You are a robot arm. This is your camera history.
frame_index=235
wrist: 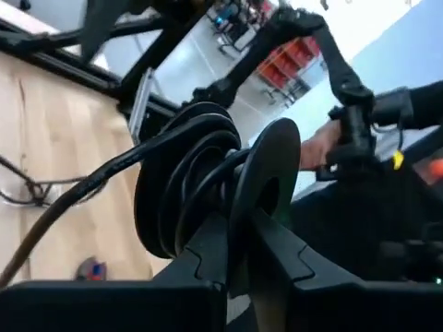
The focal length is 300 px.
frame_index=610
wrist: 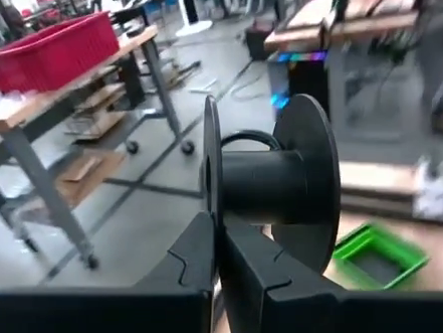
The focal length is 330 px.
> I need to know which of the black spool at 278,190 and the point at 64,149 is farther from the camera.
The point at 64,149
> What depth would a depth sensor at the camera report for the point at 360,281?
58.5 cm
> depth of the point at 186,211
205.7 cm
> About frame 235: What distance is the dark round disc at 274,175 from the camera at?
11.6 cm
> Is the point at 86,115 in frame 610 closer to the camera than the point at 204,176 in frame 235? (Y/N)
N
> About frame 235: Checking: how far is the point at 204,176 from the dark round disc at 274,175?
2.7 cm
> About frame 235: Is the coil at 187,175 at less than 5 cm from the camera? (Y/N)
N
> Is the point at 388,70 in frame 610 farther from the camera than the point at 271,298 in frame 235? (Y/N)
Y
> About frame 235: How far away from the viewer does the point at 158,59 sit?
67.2 cm
